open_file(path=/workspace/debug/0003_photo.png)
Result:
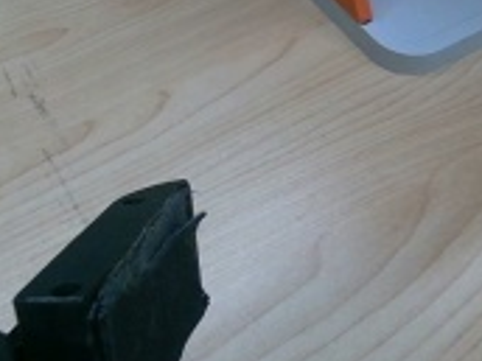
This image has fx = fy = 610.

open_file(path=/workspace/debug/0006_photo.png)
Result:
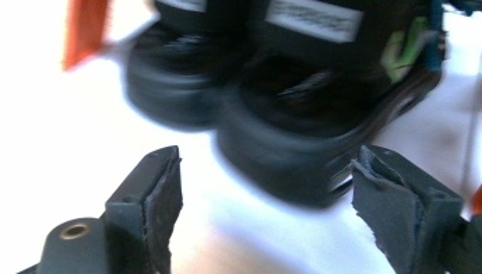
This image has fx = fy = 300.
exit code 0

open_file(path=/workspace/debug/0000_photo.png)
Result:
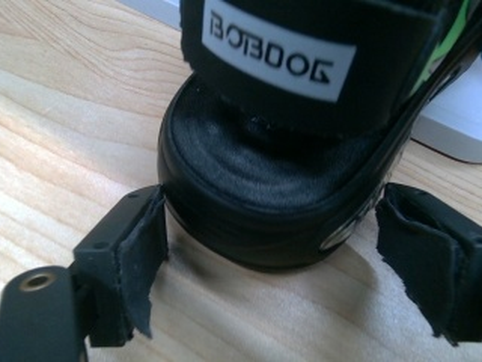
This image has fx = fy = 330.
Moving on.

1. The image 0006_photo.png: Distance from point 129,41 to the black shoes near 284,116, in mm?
153
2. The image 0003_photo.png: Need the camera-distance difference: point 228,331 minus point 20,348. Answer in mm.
130
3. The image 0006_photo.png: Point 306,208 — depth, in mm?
140
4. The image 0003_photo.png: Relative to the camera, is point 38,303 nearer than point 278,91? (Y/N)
Y
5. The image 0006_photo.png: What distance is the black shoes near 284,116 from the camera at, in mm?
128
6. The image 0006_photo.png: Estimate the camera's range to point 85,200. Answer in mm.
148
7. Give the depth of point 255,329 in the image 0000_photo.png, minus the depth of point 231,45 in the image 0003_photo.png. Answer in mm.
-196
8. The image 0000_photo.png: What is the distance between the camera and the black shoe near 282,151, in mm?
74
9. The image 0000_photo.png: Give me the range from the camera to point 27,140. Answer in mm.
122
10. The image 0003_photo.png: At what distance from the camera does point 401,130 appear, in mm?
255
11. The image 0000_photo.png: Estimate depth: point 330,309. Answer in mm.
99
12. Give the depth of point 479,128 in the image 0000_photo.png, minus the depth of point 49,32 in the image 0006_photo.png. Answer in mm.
-120
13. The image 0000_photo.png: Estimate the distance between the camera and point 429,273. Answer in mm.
70
